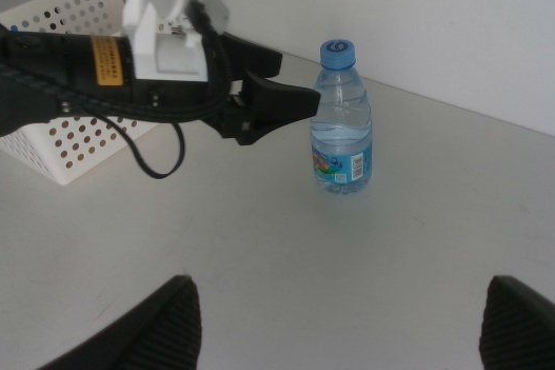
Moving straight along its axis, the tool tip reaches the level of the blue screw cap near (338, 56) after 33.6 cm.
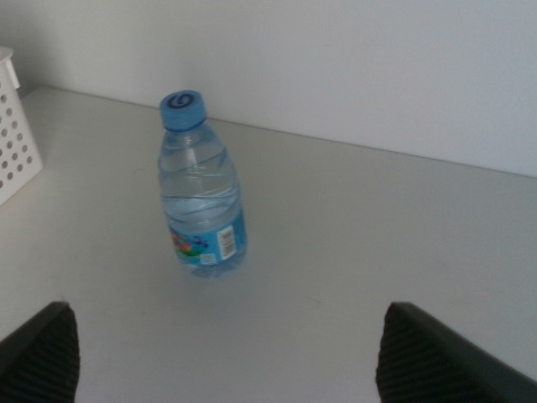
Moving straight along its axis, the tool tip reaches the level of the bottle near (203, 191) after 26.4 cm.
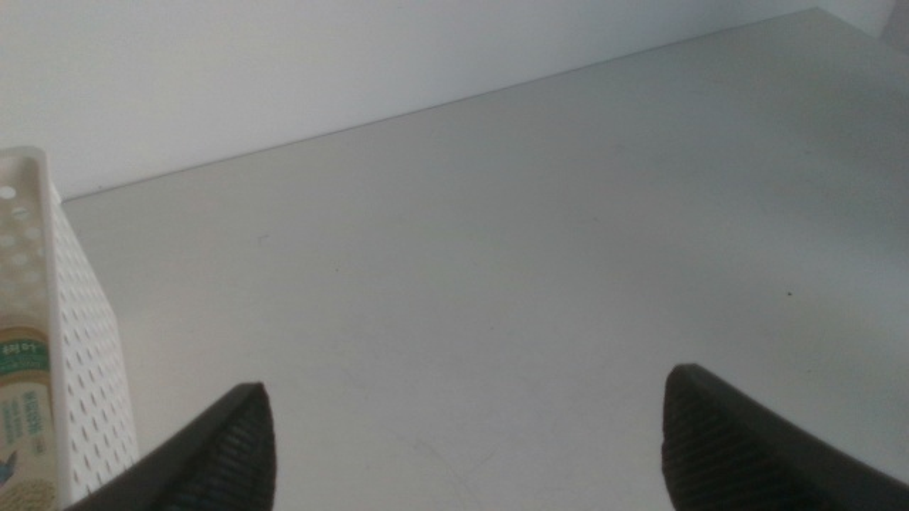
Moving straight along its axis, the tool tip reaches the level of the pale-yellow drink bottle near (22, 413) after 19.6 cm.
